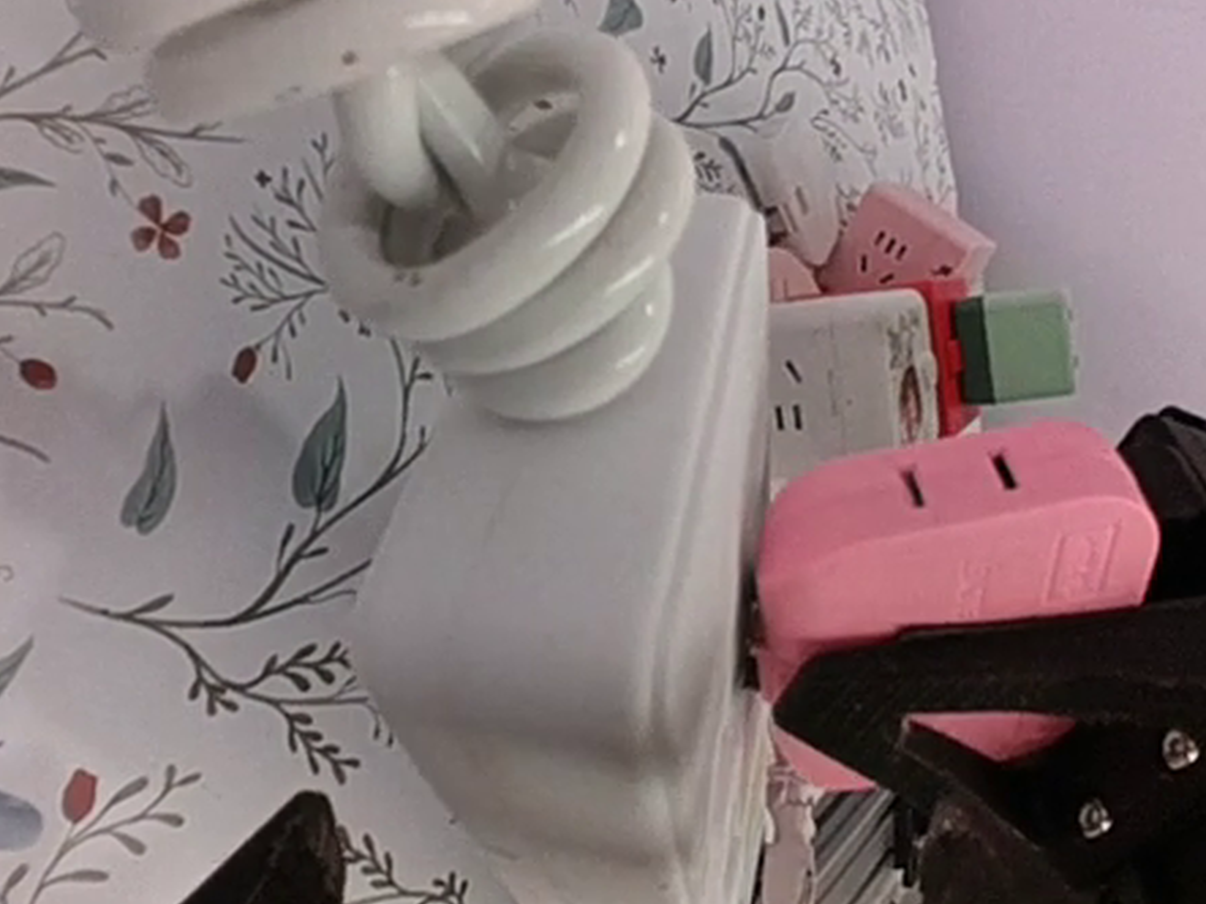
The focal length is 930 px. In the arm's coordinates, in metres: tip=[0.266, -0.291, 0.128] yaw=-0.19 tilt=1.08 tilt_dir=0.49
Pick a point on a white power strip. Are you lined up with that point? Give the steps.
White power strip: pixel (545, 635)
Spot straight below the gripper: (634, 850)
Error right in the picture ≈ -0.023 m
Error up in the picture ≈ 0.027 m
Picture right, in the arm's axes = (cos(yaw), sin(yaw)) = (cos(-0.19), sin(-0.19)) = (0.982, -0.189)
Picture up, in the arm's axes = (-sin(yaw), cos(yaw)) = (0.189, 0.982)
Move = error right × picture right + error up × picture up = -0.023 × (0.982, -0.189) + 0.027 × (0.189, 0.982) = (-0.017, 0.031) m
Goal = tip + move = (0.266, -0.291) + (-0.017, 0.031) = (0.249, -0.260) m
Distance to move = √((-0.017)² + 0.031²) = 0.035 m
Lined up (within 0.02 m)? 0.035 ≥ 0.02, so no
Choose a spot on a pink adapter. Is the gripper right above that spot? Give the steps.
Pink adapter: pixel (1024, 521)
Spot straight below the gripper: (634, 850)
Error right in the picture ≈ 0.036 m
Error up in the picture ≈ 0.036 m
Picture right, in the arm's axes = (cos(yaw), sin(yaw)) = (cos(-0.19), sin(-0.19)) = (0.982, -0.189)
Picture up, in the arm's axes = (-sin(yaw), cos(yaw)) = (0.189, 0.982)
Move = error right × picture right + error up × picture up = 0.036 × (0.982, -0.189) + 0.036 × (0.189, 0.982) = (0.042, 0.029) m
Goal = tip + move = (0.266, -0.291) + (0.042, 0.029) = (0.308, -0.262) m
Distance to move = √(0.042² + 0.029²) = 0.051 m
Lined up (within 0.02 m)? 0.051 ≥ 0.02, so no
